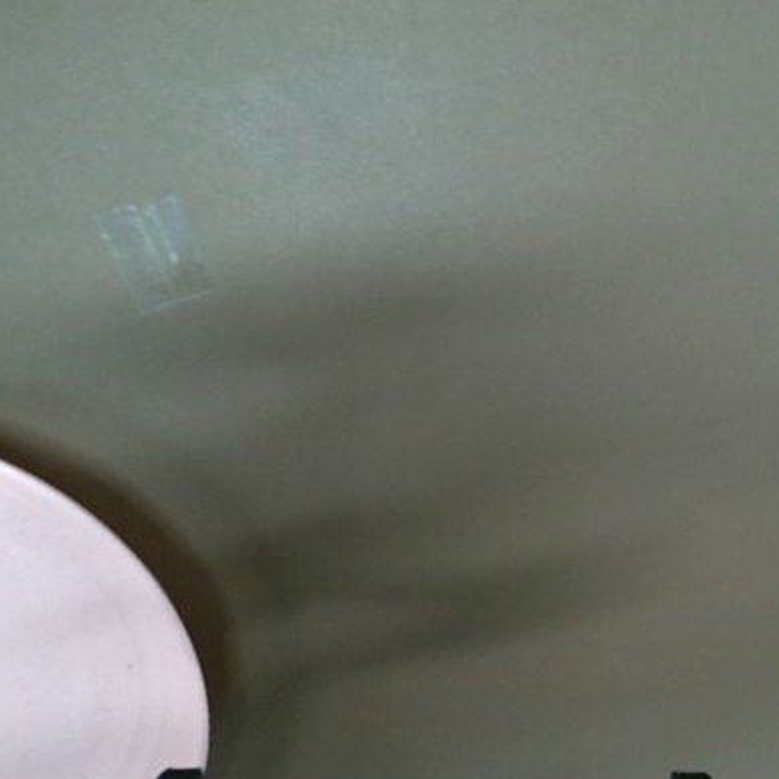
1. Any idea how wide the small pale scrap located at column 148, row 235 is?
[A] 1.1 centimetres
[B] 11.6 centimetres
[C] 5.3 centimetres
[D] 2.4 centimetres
D
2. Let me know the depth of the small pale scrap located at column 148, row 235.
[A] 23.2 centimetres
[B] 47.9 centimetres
A
